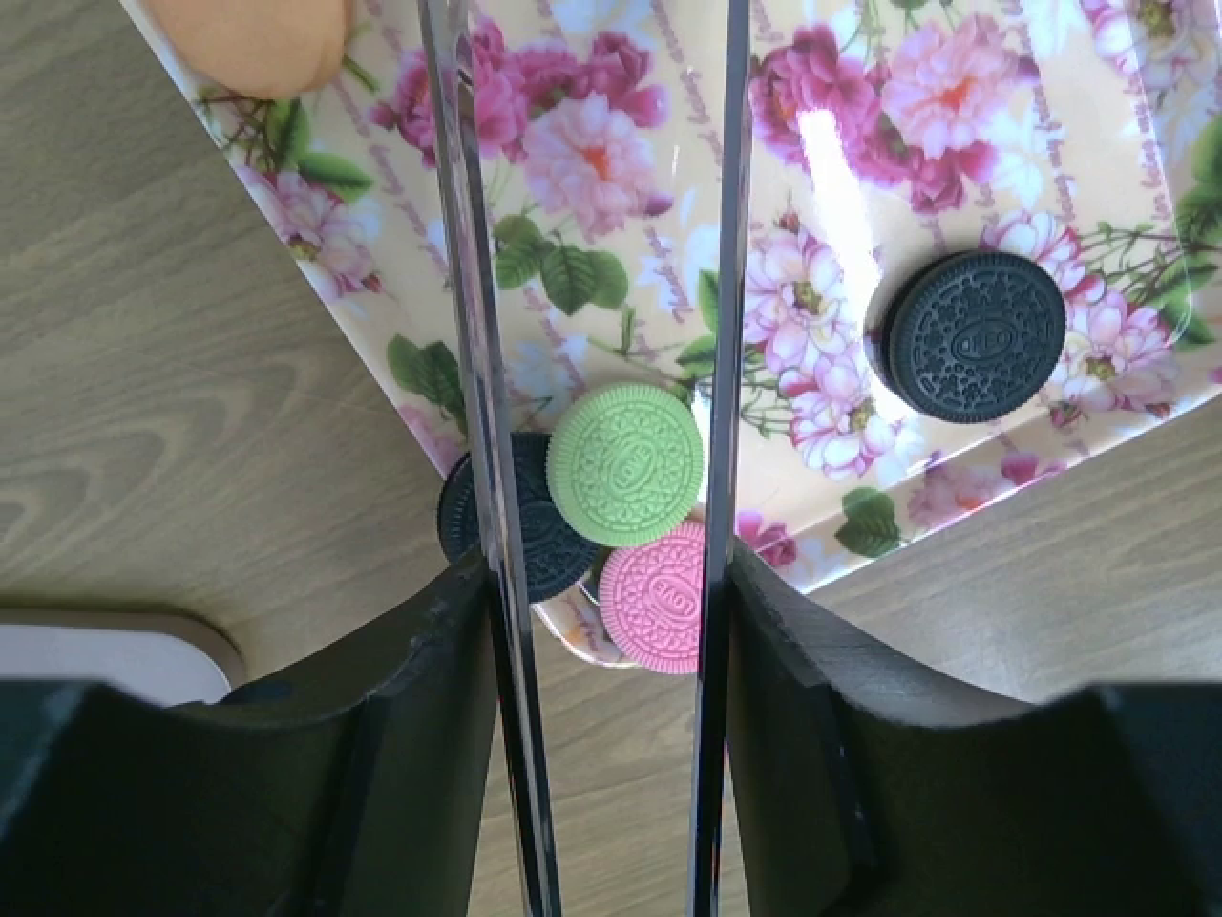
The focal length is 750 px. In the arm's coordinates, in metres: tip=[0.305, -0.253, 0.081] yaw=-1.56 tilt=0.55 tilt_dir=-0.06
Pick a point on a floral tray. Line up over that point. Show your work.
Floral tray: pixel (1045, 132)
Spot straight below the gripper: (603, 472)
Gap right in the image ≈ 0.114 m
Gap up in the image ≈ 0.083 m
Image right, in the arm's axes = (cos(yaw), sin(yaw)) = (cos(-1.56), sin(-1.56)) = (0.011, -1.000)
Image up, in the arm's axes = (-sin(yaw), cos(yaw)) = (1.000, 0.011)
Move = gap right * image right + gap up * image up = 0.114 * (0.011, -1.000) + 0.083 * (1.000, 0.011) = (0.084, -0.113) m
New position = tip + move = (0.305, -0.253) + (0.084, -0.113) = (0.389, -0.366) m
Length of the move = sqrt(0.084^2 + (-0.113)^2) = 0.141 m
Lined up already (within 0.02 m)? 0.141 >= 0.02, so no
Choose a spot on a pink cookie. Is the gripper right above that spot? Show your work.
Pink cookie: pixel (652, 583)
Spot straight below the gripper: (603, 472)
Gap right in the image ≈ 0.014 m
Gap up in the image ≈ -0.037 m
Image right, in the arm's axes = (cos(yaw), sin(yaw)) = (cos(-1.56), sin(-1.56)) = (0.011, -1.000)
Image up, in the arm's axes = (-sin(yaw), cos(yaw)) = (1.000, 0.011)
Move = gap right * image right + gap up * image up = 0.014 * (0.011, -1.000) + (-0.037) * (1.000, 0.011) = (-0.037, -0.014) m
New position = tip + move = (0.305, -0.253) + (-0.037, -0.014) = (0.268, -0.267) m
Length of the move = sqrt((-0.037)^2 + (-0.014)^2) = 0.040 m
Lined up (within 0.02 m)? 0.040 >= 0.02, so no
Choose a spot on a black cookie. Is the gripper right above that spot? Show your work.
Black cookie: pixel (974, 329)
Spot straight below the gripper: (603, 472)
Gap right in the image ≈ 0.096 m
Gap up in the image ≈ 0.035 m
Image right, in the arm's axes = (cos(yaw), sin(yaw)) = (cos(-1.56), sin(-1.56)) = (0.011, -1.000)
Image up, in the arm's axes = (-sin(yaw), cos(yaw)) = (1.000, 0.011)
Move = gap right * image right + gap up * image up = 0.096 * (0.011, -1.000) + 0.035 * (1.000, 0.011) = (0.036, -0.096) m
New position = tip + move = (0.305, -0.253) + (0.036, -0.096) = (0.341, -0.349) m
Length of the move = sqrt(0.036^2 + (-0.096)^2) = 0.103 m
Lined up (within 0.02 m)? 0.103 >= 0.02, so no
